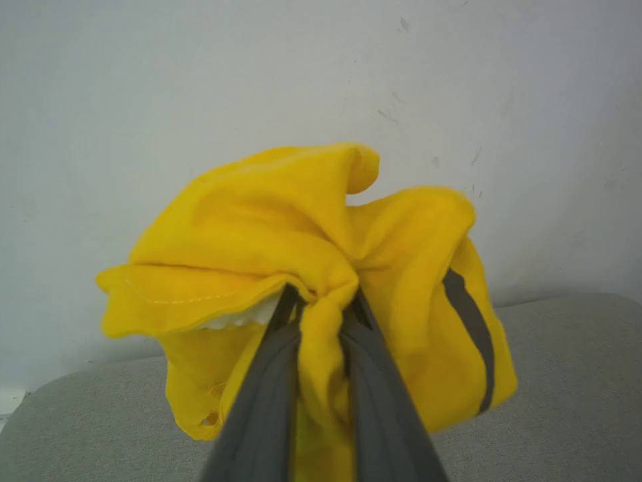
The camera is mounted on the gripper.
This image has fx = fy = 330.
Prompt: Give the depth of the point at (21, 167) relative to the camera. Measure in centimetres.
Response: 37.8 centimetres.

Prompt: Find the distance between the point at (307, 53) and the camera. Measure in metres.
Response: 0.347 metres.

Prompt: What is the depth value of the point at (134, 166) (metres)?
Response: 0.399 metres.

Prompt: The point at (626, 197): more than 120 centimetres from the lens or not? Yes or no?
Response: No.

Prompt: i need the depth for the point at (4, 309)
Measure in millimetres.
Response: 515 millimetres.

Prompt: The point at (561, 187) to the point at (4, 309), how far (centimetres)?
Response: 90.5 centimetres.

